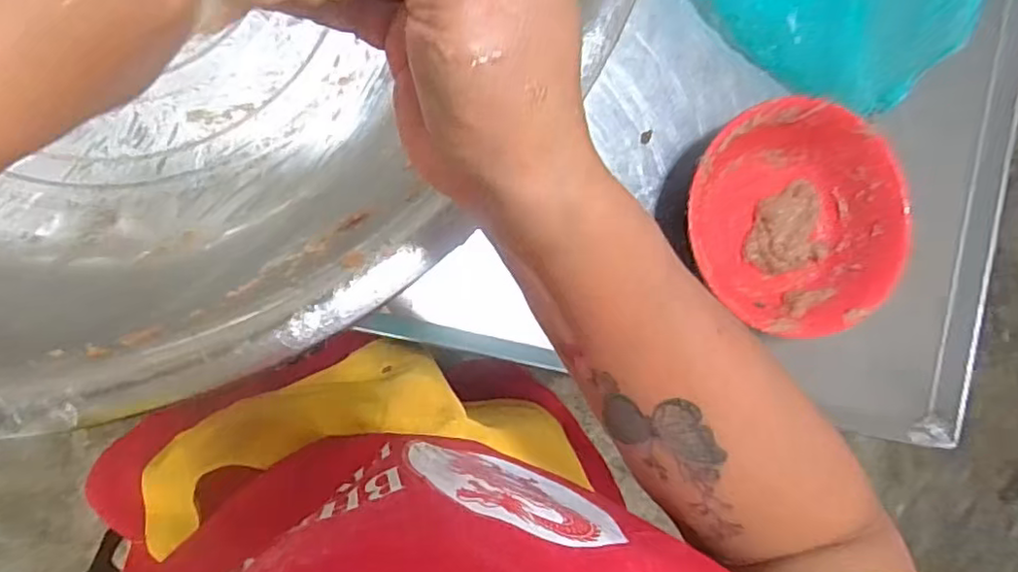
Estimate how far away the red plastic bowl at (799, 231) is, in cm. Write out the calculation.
Edge pixels: (799, 94), (799, 339)
Actual size ≈ 18.7 cm
Apparent size = 339 − 94 = 245 px
Focal length ≈ 650 px
Depth = focal length × actual size / apparent size = 650 × 18.7 / 245 = 49.6 cm
